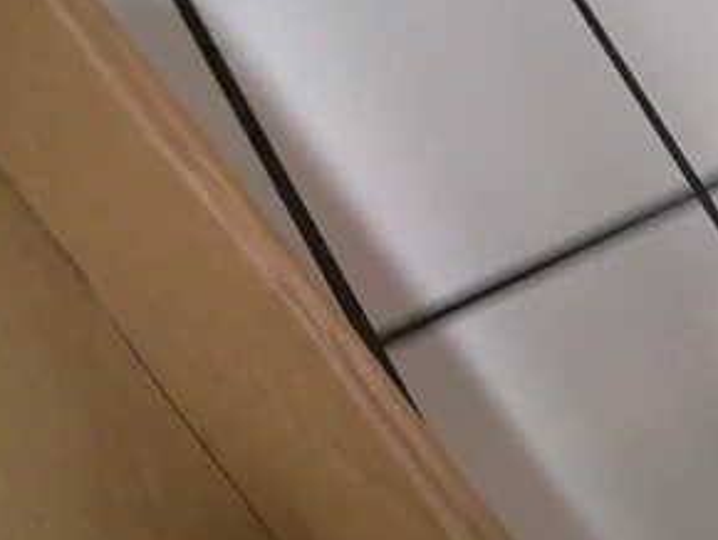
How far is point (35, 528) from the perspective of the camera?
152 millimetres

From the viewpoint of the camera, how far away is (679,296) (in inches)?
8.63

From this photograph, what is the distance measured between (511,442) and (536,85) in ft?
0.288

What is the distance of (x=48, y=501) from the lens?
15.4 centimetres

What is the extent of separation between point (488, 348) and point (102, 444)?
77mm

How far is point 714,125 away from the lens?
247 mm

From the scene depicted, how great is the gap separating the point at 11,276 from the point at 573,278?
0.113 m

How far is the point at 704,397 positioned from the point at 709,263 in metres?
0.034

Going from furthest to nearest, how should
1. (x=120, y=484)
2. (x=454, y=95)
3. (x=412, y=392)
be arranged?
(x=454, y=95) → (x=412, y=392) → (x=120, y=484)

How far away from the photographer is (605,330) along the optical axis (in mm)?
208

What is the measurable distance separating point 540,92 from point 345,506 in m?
0.128

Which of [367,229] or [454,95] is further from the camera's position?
[454,95]

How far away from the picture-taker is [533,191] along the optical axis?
21.6 cm

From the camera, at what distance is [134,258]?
15.0 centimetres

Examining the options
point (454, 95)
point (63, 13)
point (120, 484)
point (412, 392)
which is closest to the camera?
point (63, 13)

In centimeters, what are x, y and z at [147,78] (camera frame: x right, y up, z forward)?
(-2.8, 2.5, 13.0)

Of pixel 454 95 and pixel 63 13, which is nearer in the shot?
pixel 63 13

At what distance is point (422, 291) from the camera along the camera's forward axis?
0.640ft

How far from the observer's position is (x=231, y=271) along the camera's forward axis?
0.129 metres

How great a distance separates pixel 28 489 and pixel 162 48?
0.090 meters

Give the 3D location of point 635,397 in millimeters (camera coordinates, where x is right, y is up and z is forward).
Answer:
(58, -27, 204)

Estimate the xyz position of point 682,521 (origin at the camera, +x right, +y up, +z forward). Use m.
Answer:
(0.066, -0.051, 0.195)

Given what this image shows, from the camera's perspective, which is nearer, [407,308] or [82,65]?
[82,65]
